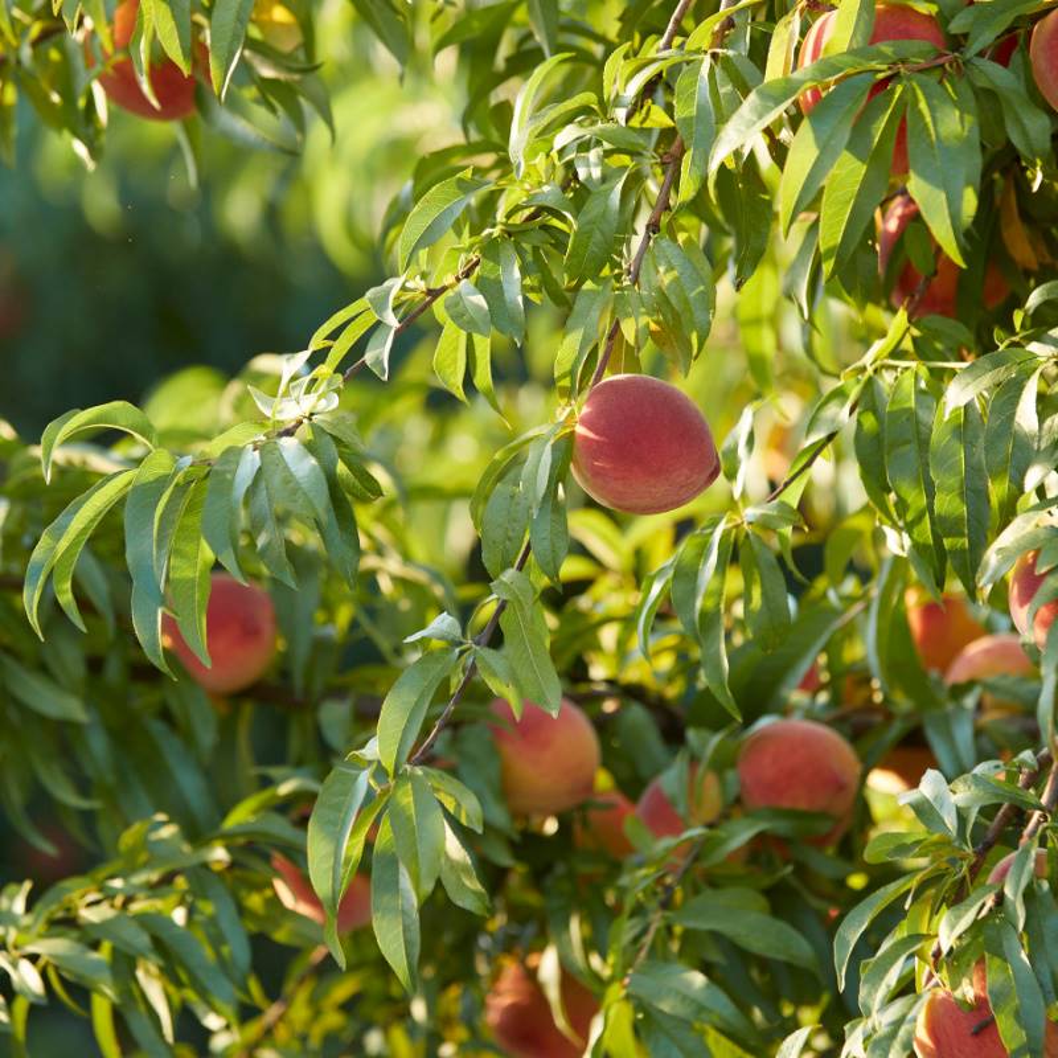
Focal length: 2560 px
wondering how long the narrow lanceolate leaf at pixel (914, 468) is around 0.11 m
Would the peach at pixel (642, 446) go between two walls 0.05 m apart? no
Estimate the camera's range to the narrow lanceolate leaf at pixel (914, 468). around 1.32 m
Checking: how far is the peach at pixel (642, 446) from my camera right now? around 1.31 m
